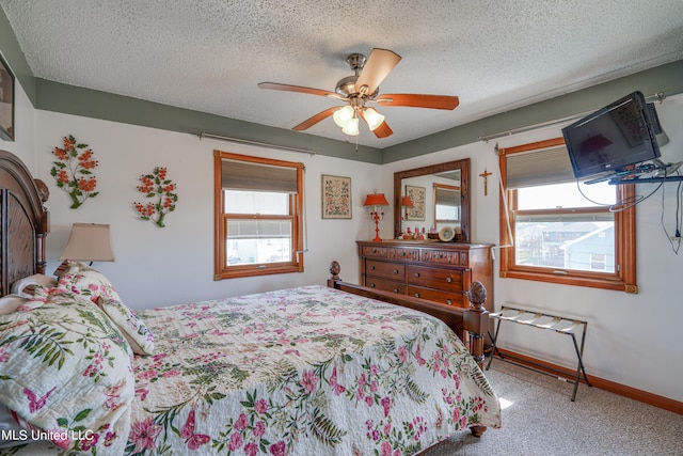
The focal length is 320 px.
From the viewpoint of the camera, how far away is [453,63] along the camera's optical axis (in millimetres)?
2258

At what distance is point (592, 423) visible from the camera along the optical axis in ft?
6.88

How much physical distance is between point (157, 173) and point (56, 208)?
779 millimetres

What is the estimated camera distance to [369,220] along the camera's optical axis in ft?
14.9

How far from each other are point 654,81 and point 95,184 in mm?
4409

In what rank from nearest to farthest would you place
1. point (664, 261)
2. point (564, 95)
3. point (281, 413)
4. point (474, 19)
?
point (281, 413) → point (474, 19) → point (664, 261) → point (564, 95)

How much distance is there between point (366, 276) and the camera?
4176 millimetres

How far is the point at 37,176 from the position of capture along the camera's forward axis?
2430 millimetres

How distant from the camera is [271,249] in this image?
368 centimetres

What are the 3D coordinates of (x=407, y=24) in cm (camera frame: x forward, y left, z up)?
(182, -38, 117)

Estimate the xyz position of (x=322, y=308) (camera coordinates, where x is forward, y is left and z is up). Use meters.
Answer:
(2.28, 0.13, -0.58)

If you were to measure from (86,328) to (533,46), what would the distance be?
2750 millimetres

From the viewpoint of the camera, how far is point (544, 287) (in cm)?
292

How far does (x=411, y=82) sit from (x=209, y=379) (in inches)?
95.6

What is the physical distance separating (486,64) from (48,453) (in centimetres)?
292

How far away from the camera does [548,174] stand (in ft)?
9.44

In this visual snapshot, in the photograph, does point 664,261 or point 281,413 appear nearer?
point 281,413

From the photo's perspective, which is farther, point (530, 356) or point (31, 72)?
point (530, 356)

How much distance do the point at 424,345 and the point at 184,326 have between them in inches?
55.3

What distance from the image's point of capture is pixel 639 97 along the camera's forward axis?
186 centimetres

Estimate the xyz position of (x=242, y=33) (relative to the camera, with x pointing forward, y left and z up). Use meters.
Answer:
(1.91, 0.60, 1.17)

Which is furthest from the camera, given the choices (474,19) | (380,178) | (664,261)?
(380,178)
